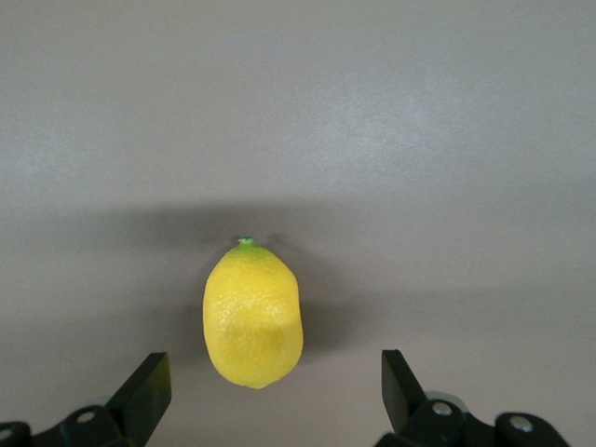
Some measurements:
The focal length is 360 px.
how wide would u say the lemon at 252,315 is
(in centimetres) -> 6
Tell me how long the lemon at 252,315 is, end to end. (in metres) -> 0.09
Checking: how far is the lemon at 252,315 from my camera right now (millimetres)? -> 204
